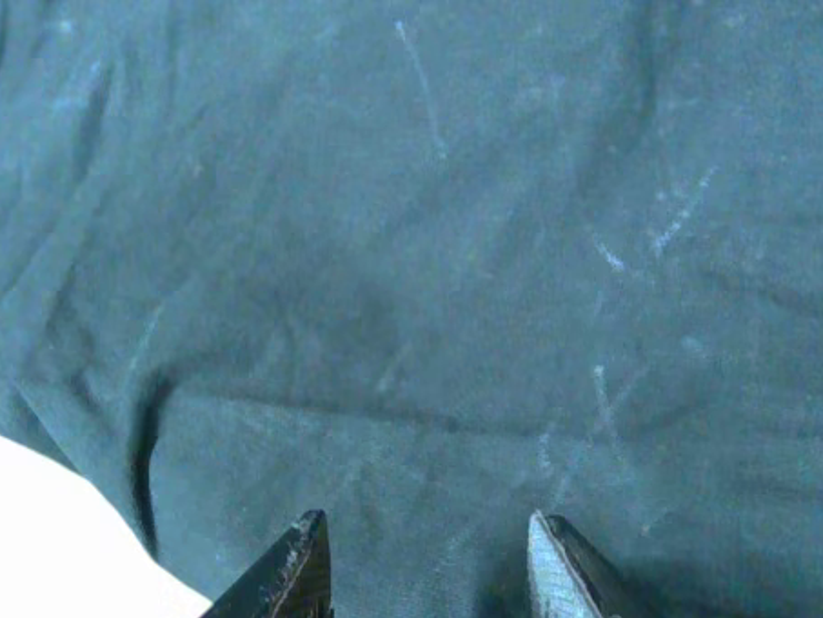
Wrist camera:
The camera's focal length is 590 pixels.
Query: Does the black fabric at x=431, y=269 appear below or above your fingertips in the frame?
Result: above
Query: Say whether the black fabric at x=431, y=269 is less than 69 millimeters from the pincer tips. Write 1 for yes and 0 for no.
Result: 0
